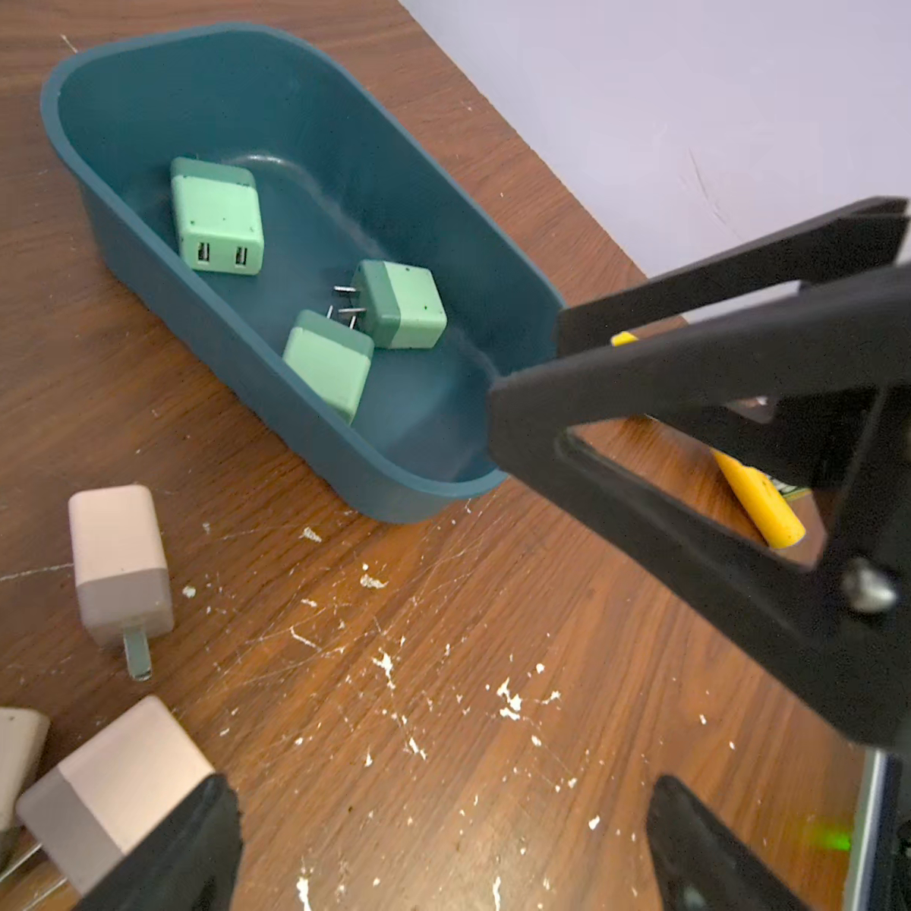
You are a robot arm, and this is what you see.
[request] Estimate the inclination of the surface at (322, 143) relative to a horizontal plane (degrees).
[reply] ~86°
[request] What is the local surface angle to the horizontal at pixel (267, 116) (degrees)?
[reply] ~84°
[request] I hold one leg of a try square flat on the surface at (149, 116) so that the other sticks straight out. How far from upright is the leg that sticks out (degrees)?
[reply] ~80°
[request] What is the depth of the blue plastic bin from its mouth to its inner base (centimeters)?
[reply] ~6.4 cm
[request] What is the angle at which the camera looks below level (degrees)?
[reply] ~50°
